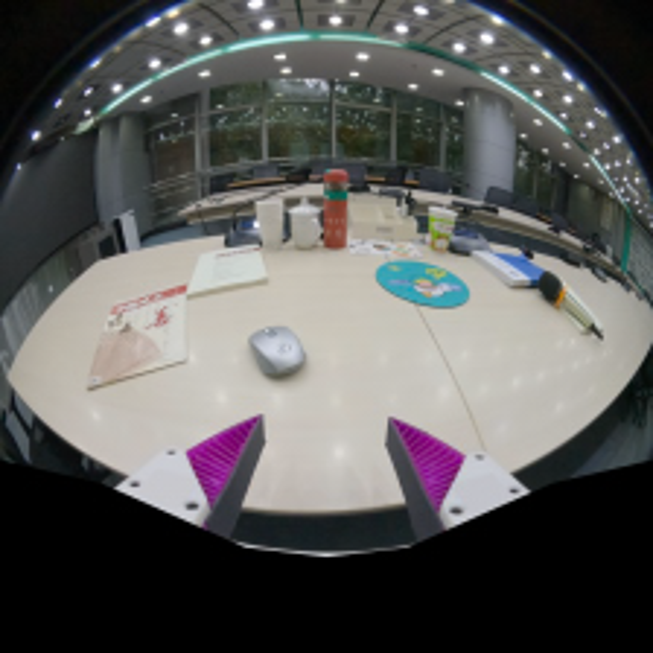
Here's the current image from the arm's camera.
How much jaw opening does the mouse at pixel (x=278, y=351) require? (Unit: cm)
Just about 6.1cm.
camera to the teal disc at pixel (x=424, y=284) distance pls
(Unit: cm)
That's 52.6cm.
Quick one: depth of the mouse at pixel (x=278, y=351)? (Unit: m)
I'd estimate 0.318m.
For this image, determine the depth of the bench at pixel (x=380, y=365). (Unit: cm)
33.6cm, roughly.
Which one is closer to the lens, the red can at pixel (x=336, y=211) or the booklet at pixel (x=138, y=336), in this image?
It looks like the booklet is nearer.
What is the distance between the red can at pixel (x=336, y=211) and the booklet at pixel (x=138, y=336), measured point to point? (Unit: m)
Approximately 0.555m.
